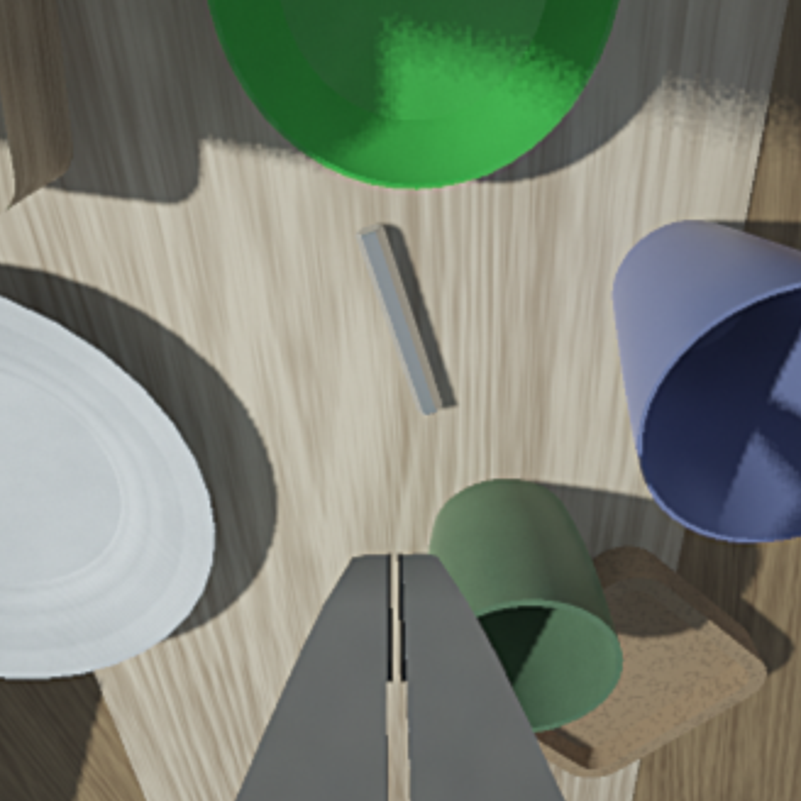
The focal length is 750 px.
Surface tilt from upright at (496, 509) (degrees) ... 5
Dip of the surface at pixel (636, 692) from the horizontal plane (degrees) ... 0
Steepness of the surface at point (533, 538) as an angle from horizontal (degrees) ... 87
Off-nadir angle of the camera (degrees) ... 30
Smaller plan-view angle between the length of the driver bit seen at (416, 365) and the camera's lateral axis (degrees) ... 72
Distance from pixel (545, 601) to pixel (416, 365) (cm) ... 8.5
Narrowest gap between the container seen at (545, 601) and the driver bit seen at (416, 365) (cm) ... 3.7
